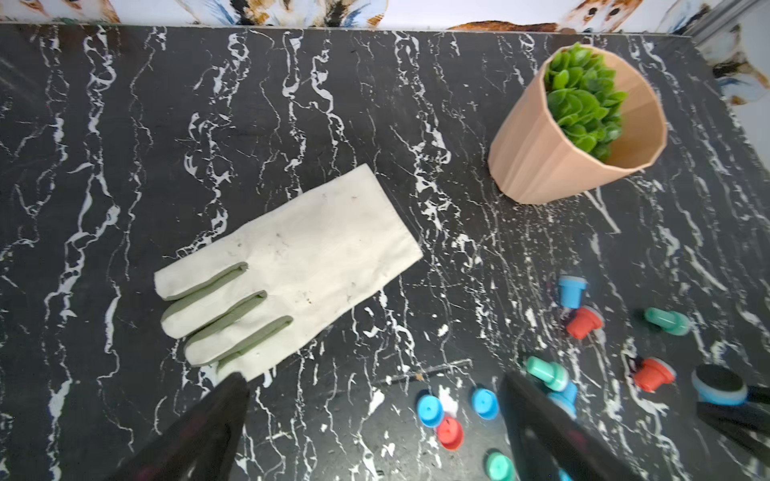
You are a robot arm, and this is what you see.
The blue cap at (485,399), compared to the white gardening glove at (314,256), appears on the right side in the image.
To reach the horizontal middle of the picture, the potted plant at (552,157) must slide left.
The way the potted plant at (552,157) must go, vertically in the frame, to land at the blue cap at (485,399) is down.
